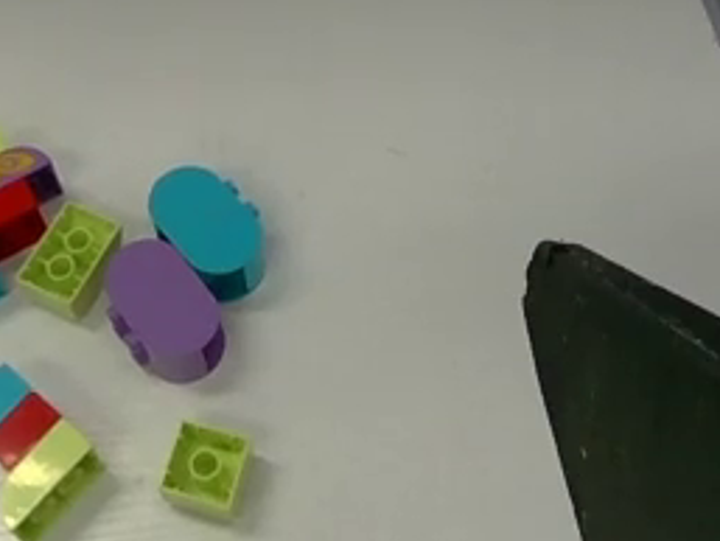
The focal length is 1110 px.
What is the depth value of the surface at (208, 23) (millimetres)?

605 millimetres.

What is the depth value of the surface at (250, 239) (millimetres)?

509 millimetres.

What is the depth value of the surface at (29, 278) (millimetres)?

515 millimetres.

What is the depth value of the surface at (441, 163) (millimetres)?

565 millimetres.

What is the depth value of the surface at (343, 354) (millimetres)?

518 millimetres.

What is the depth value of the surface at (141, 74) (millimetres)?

589 millimetres.

